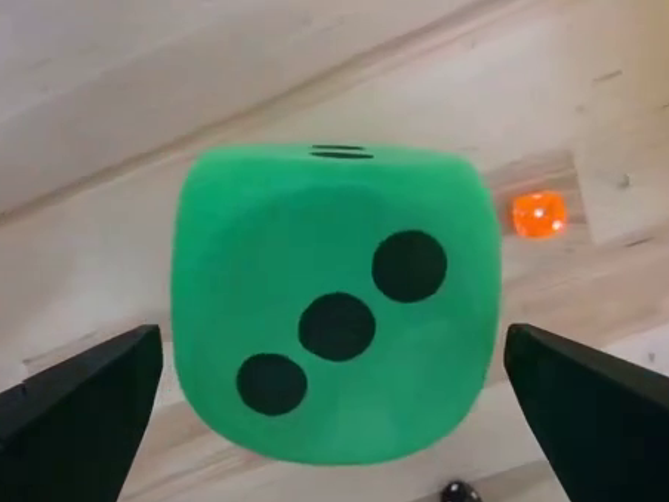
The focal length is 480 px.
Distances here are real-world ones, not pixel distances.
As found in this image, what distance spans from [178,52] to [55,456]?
14.2 cm

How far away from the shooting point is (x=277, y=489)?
0.218 metres

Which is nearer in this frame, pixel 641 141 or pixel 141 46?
pixel 141 46

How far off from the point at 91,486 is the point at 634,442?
3.36 inches

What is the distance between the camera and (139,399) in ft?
0.299

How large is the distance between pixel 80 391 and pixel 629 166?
19.7 centimetres

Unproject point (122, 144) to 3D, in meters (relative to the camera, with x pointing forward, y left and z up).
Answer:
(0.171, 0.079, 0.039)

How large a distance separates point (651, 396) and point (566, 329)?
5.47 inches

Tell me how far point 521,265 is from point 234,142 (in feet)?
0.398

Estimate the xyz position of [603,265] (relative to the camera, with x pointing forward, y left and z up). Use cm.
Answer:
(19.8, -10.6, -0.6)

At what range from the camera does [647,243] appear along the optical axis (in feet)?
0.645

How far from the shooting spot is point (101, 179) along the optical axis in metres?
0.174

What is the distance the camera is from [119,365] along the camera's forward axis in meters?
0.082

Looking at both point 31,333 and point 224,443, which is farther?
point 224,443

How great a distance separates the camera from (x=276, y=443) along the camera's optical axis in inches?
4.14

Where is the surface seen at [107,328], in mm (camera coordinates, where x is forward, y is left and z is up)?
(190, 94, -32)

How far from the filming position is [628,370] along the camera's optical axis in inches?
3.34

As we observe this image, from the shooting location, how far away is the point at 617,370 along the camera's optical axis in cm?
8.5

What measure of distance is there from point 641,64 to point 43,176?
22.1 cm

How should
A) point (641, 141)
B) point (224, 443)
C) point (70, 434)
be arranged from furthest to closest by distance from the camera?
1. point (224, 443)
2. point (641, 141)
3. point (70, 434)

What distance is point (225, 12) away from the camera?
16.2 centimetres

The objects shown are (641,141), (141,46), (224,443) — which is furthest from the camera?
(224,443)
